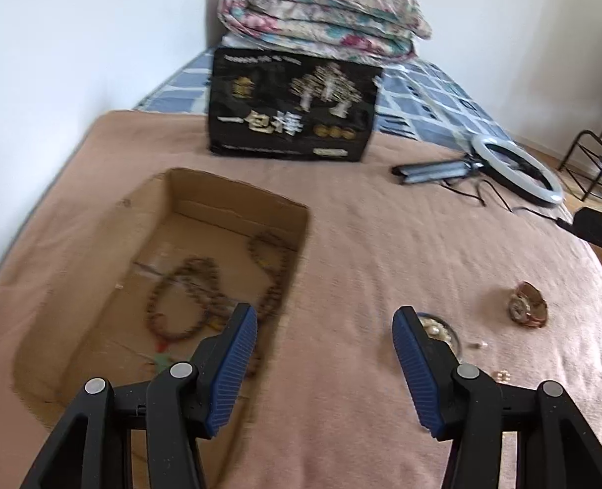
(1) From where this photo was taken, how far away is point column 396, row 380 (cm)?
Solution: 23.5
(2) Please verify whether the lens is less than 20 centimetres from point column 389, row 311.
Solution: No.
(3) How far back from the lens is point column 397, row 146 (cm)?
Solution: 49.6
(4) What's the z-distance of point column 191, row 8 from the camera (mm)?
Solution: 653
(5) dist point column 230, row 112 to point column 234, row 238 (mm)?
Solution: 177
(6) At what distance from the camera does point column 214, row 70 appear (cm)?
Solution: 33.4
